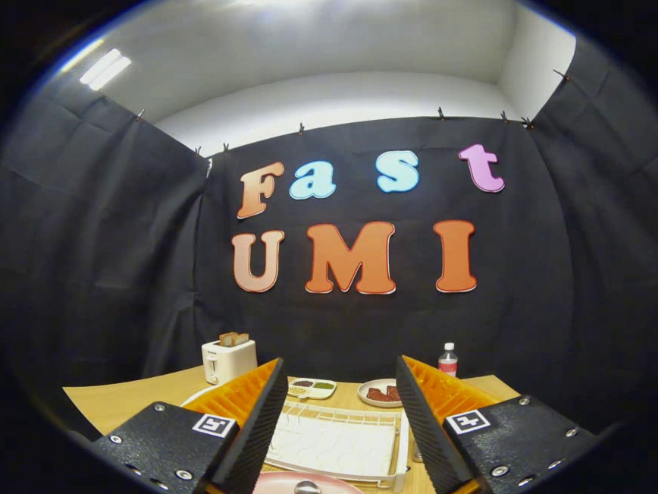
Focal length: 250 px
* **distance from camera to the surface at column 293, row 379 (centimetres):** 71.4
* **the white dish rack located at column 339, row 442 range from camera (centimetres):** 33.4
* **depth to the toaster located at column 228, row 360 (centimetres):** 59.8
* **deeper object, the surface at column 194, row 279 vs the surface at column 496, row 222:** surface at column 194, row 279
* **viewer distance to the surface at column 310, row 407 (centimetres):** 50.2
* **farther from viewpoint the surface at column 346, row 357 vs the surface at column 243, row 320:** surface at column 243, row 320
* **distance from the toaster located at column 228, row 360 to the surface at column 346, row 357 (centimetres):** 40.9
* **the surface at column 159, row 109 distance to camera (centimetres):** 208.1
